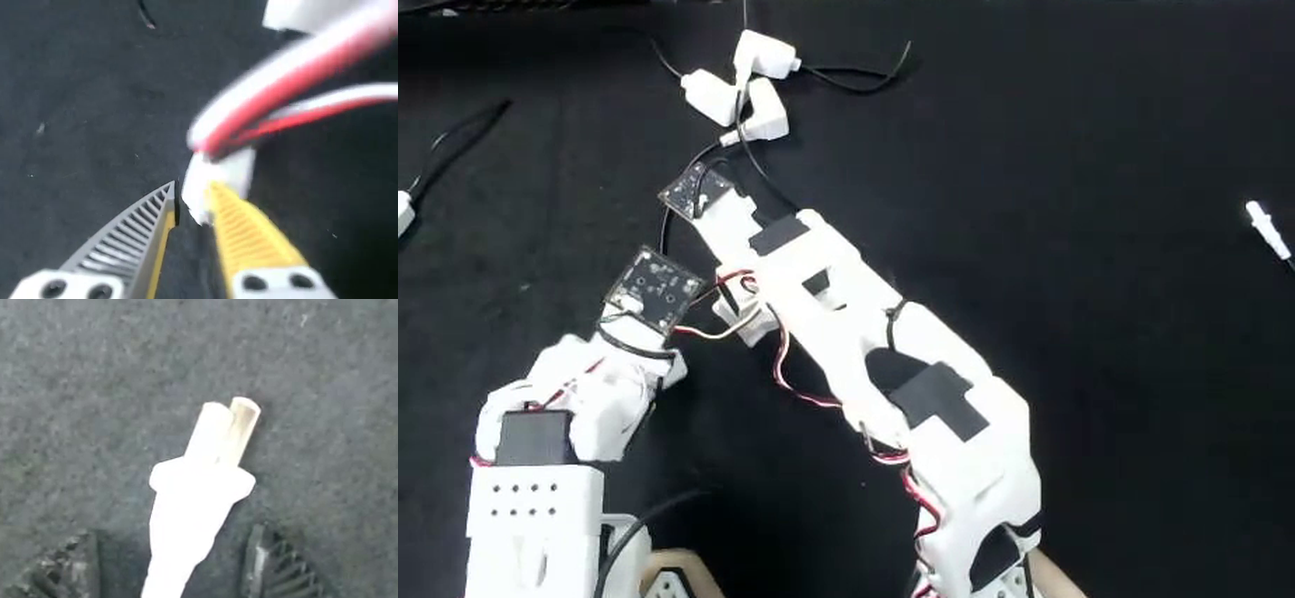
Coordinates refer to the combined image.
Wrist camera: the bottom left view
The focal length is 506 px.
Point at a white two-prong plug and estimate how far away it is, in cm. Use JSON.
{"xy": [201, 500], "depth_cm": 10.5}
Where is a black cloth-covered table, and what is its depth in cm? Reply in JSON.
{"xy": [370, 334], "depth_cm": 10.7}
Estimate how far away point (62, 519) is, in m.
0.119
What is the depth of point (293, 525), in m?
0.120
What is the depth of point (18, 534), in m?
0.120
